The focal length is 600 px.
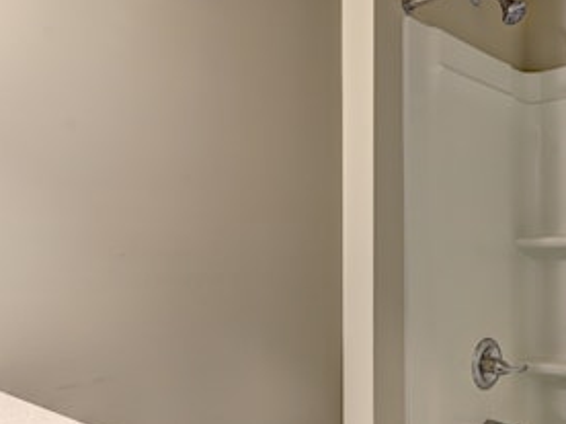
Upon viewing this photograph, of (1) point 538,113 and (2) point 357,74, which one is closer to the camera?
(2) point 357,74

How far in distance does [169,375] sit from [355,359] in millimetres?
851

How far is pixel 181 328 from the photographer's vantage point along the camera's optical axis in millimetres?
2249

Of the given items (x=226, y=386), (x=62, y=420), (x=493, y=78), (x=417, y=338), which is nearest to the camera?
(x=62, y=420)

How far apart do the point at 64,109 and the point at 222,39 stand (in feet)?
2.14

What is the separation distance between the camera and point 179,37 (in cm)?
232

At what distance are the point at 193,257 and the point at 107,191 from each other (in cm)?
37

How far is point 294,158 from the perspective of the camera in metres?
2.60

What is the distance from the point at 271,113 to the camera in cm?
254

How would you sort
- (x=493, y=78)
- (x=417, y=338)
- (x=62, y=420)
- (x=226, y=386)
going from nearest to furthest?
(x=62, y=420) < (x=417, y=338) < (x=493, y=78) < (x=226, y=386)

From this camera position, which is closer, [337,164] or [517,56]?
[517,56]

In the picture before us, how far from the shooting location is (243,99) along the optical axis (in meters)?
2.46

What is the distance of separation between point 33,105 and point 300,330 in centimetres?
126

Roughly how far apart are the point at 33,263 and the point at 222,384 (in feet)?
2.56

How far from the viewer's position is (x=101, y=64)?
7.07ft

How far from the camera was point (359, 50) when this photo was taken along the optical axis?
166 centimetres

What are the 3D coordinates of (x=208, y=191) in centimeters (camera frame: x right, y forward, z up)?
(-25, 235, 7)

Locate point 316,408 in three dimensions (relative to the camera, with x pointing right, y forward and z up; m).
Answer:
(0.16, 2.60, -0.87)

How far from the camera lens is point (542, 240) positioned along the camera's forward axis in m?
1.90

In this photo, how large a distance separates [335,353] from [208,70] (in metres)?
1.30

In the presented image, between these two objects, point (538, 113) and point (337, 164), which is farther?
point (337, 164)

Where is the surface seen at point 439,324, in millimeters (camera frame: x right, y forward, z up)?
(471, 1716, -338)

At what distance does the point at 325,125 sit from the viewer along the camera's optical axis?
8.90ft
